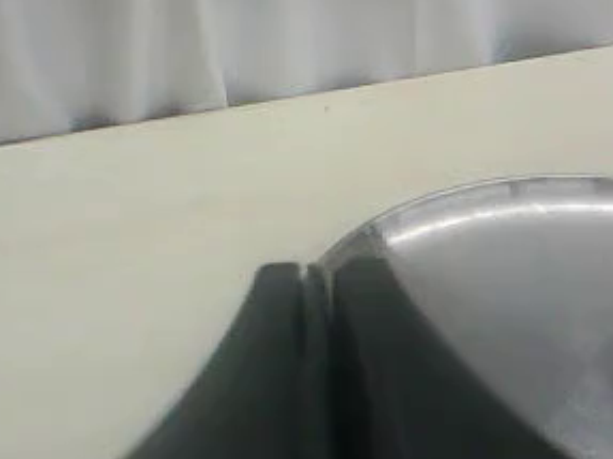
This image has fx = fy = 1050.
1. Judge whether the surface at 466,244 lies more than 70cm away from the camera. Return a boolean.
false
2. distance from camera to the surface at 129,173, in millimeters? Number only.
631
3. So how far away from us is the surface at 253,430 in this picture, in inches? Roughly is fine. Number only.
3
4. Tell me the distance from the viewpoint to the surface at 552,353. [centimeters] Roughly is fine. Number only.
44
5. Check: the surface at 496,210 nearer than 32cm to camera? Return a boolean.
false
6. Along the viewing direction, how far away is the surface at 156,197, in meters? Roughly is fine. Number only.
0.60
